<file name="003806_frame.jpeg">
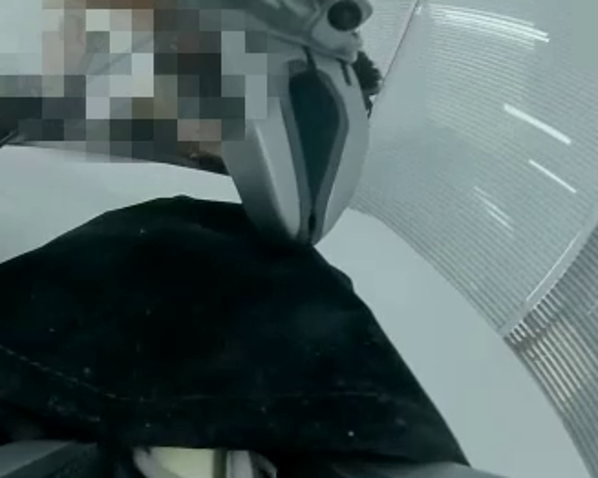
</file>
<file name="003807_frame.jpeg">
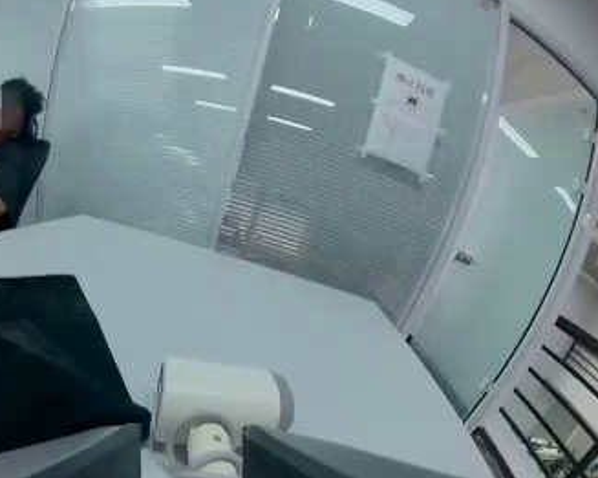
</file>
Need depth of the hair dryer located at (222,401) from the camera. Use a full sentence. Looking through the camera, the hair dryer located at (222,401) is about 0.177 m away.
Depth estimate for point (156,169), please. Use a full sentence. The distance from the camera to point (156,169) is 1.177 m.
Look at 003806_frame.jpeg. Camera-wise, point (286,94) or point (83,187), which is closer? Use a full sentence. Comparing point (286,94) with point (83,187), the nearer to the camera is point (286,94).
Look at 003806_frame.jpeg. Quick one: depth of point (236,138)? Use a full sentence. Point (236,138) lies at roughly 0.109 m from the camera.
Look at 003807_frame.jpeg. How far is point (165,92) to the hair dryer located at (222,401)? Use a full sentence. Point (165,92) and the hair dryer located at (222,401) sit about 1.356 m from each other.
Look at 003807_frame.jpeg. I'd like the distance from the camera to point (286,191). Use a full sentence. The picture puts point (286,191) at a depth of 1.277 m.
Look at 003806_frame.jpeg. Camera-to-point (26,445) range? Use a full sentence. Relative to the camera, point (26,445) sits at a depth of 0.033 m.
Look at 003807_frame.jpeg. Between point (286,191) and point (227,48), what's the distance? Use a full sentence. A straight line from point (286,191) to point (227,48) would be 0.691 m long.
